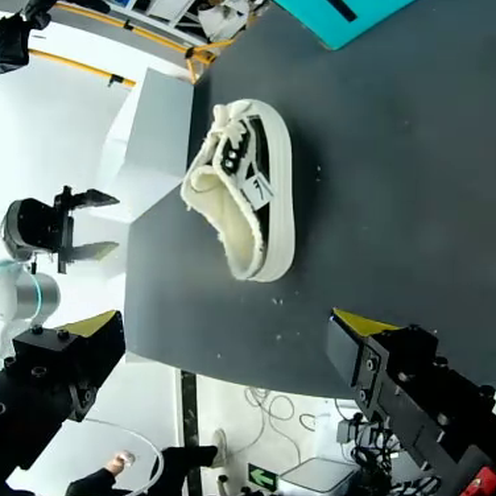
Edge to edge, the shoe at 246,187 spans 5.5in.
